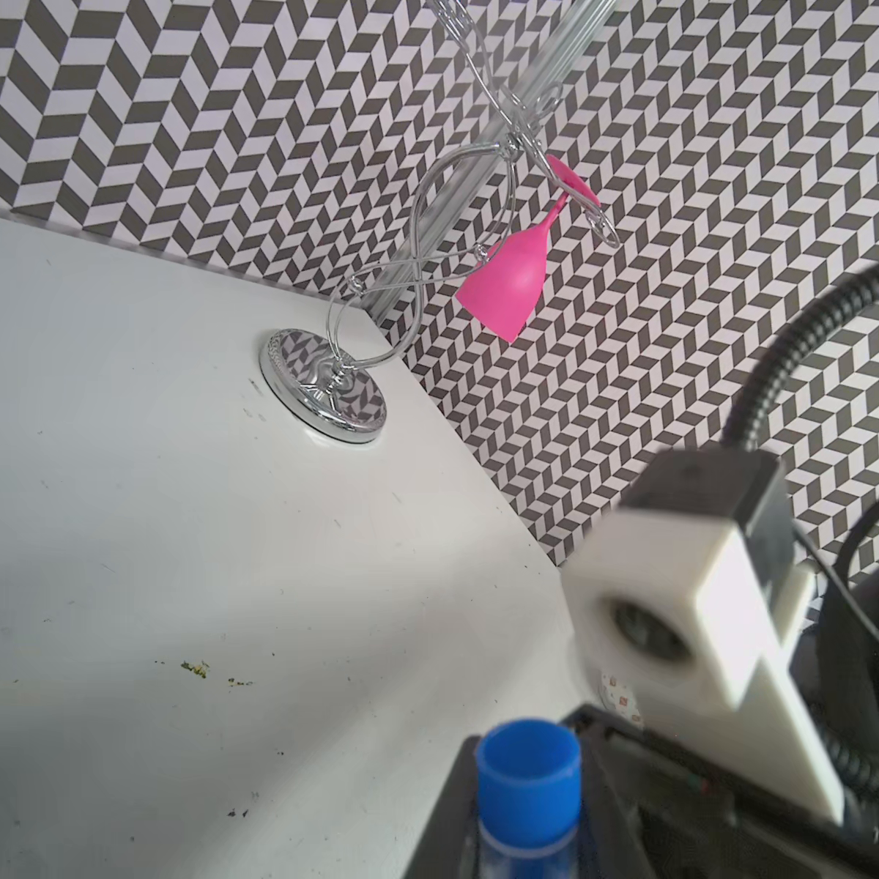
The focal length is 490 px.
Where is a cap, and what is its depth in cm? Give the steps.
Location: (529, 785)
Edges: (478, 784), (579, 784)
Size in pixels = 579 − 478 = 101 px
Actual size ≈ 1.5 cm
Distance = focal length × actual size ÷ size in pixels = 490 × 1.5 ÷ 101 = 7.3 cm
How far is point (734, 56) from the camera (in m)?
0.604
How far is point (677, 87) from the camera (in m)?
0.633
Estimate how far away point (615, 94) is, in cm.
66.6
